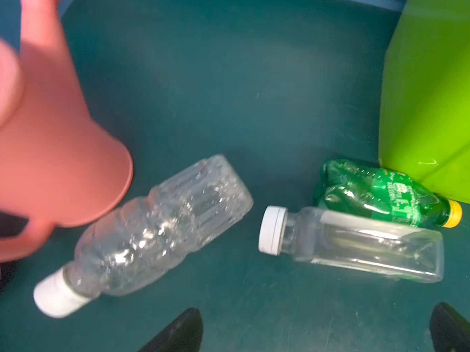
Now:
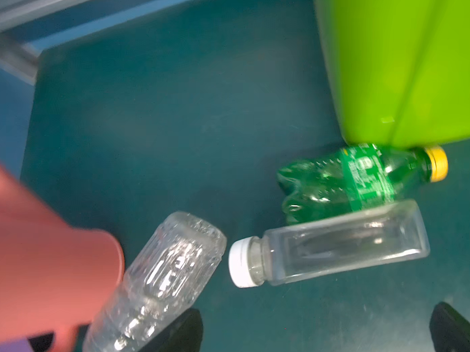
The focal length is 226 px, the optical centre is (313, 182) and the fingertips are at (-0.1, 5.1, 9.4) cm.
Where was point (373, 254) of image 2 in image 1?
[393, 263]
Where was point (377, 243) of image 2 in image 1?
[399, 255]
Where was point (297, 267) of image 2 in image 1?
[325, 250]
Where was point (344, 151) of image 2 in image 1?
[384, 171]
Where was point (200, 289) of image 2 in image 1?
[212, 237]
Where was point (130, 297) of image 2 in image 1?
[154, 214]
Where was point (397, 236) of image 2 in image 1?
[417, 256]
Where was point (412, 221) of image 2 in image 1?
[434, 249]
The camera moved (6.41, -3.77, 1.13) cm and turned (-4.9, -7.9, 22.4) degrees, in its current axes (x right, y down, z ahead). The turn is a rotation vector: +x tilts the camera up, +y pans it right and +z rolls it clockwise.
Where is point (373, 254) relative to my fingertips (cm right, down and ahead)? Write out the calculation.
Match in image 1: (393, 263)
Lens distortion: small
Without the rotation = (393, 263) rotated by (4.9, 7.9, -22.4) degrees = (450, 203)
Shift in x = 450 − 373 = 77 px
Pixels from centre = 450 − 313 = 137 px
Depth = (focal length × move right − pixels from centre × move ahead) / shift = (226 × 6.41 − 137 × 1.13) / 77 = (1448.66 − 154.81) / 77 = 1293.85 / 77 = 16.8 cm
Right of the camera ≈ 4.4 cm
Down from the camera ≈ 5.0 cm
Offset = (right, down, depth) − fingertips = (4.4, 5.0, 16.8) − (-0.1, 5.1, 9.4) = (4.5, -0.1, 7.4) cm
Is that point where the fingertips would close? no
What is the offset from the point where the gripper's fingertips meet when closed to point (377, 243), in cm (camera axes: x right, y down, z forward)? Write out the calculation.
Match in image 1: (399, 255)
Lens distortion: small
Without the rotation = (399, 255) rotated by (4.9, 7.9, -22.4) degrees = (454, 193)
Shift in x = 454 − 377 = 77 px
Pixels from centre = 454 − 313 = 141 px
Depth = (focal length × move right − pixels from centre × move ahead) / shift = (226 × 6.41 − 141 × 1.13) / 77 = (1448.66 − 159.33) / 77 = 1289.33 / 77 = 16.7 cm
Right of the camera ≈ 4.8 cm
Down from the camera ≈ 4.2 cm
Offset = (right, down, depth) − fingertips = (4.8, 4.2, 16.7) − (-0.1, 5.1, 9.4) = (4.9, -0.9, 7.3) cm
Is that point where the fingertips would close? no
